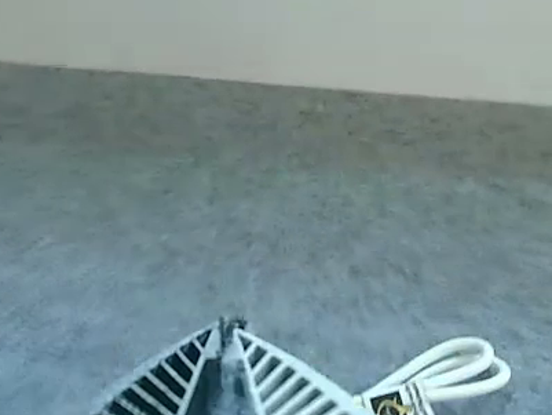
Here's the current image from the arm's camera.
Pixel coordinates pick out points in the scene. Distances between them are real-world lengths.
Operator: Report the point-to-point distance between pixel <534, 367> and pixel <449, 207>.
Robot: Approximately 12.6 cm.
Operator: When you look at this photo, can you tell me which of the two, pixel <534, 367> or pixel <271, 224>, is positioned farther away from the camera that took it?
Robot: Pixel <271, 224>.
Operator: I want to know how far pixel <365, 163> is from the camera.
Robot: Approximately 44.3 cm.
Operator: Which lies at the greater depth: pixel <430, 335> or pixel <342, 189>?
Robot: Pixel <342, 189>.
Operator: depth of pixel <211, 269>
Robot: Approximately 35.9 cm.
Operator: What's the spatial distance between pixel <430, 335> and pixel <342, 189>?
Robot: Approximately 13.0 cm.
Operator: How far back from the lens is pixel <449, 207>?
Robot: Approximately 40.4 cm.
